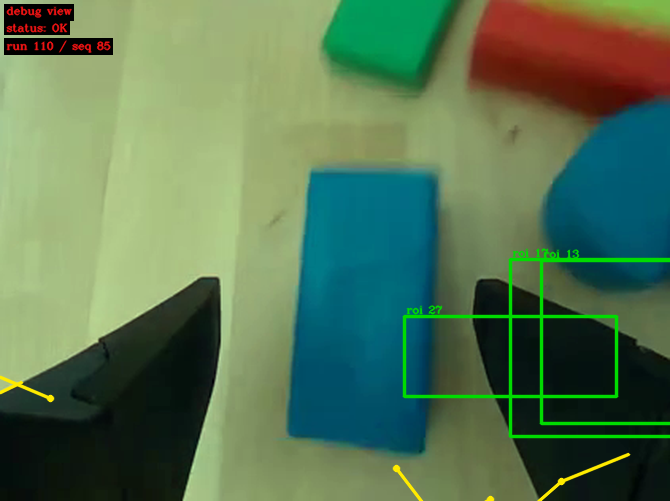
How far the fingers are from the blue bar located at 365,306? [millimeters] 6 millimeters.
